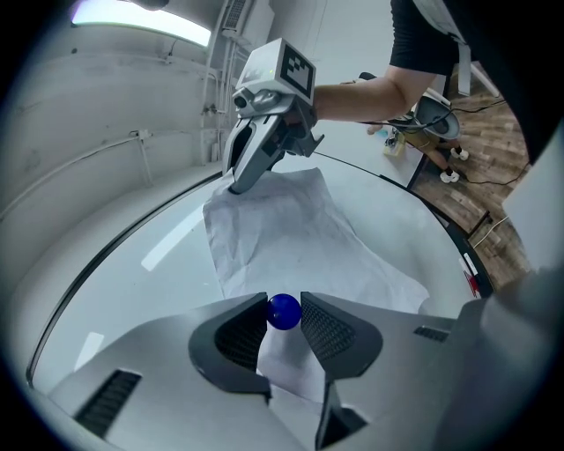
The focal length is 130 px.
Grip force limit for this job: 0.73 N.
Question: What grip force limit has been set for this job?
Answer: The grip force limit is 0.73 N.

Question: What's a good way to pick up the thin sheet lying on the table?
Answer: Pinch it gently near an edge or corner and lift slowly so it doesn't bunch up or slide.

Question: For this photo, is the point at [284, 309] or pixel [249, 195] closer to the camera?
Answer: the point at [284, 309]

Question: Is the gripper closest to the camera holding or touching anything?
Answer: A small, round, dark blue object appears right between its fingertips.

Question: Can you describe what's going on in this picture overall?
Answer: A fisheye view shows a glossy white table with a thin white sheet spread across it, and a person's arm reaching in with a hand-held gripper that has a black-and-white marker on it. Another gripper's jaws fill the foreground. On the right, a wood-look floor is visible with someone's legs and white shoes in the background.

